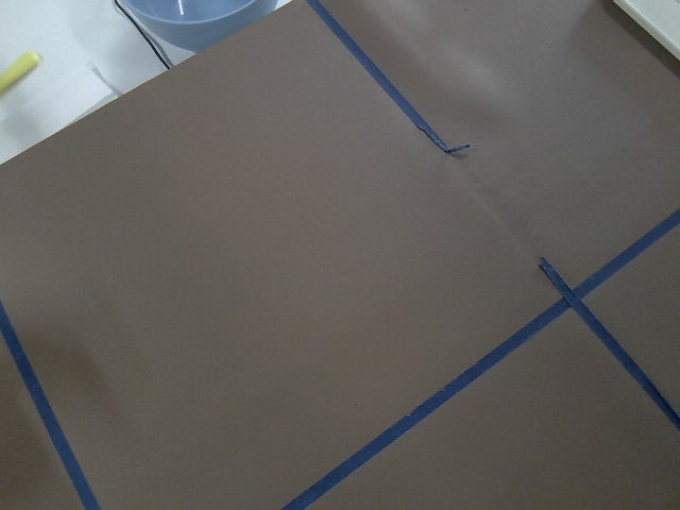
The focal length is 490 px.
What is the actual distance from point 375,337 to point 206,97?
283 millimetres

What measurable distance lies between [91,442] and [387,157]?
0.343 meters

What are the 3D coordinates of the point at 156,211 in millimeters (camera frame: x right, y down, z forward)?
(-165, -41, 445)

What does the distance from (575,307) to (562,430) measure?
3.91 inches

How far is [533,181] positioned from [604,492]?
257mm

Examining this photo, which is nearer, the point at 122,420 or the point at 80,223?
the point at 122,420

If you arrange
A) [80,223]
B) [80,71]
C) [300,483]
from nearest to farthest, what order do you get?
[300,483] < [80,223] < [80,71]

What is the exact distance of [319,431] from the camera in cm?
38.4

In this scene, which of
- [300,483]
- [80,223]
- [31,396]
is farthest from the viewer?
[80,223]

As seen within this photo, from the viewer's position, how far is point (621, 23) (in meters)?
0.495

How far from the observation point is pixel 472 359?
398 millimetres

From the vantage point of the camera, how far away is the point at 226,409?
39.1 centimetres

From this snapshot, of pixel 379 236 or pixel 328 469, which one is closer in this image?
pixel 328 469

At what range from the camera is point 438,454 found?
14.82 inches

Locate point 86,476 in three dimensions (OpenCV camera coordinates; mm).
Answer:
(-195, 168, 378)

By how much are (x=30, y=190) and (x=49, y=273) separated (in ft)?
0.283

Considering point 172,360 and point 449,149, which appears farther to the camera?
point 449,149

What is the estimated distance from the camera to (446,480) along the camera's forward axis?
37.1 cm

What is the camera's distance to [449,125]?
0.464m

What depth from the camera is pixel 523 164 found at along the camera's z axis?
0.450m

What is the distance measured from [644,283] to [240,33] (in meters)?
0.444

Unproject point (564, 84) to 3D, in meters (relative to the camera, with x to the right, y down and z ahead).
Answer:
(0.215, -0.167, 0.474)

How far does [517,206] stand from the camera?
437 millimetres
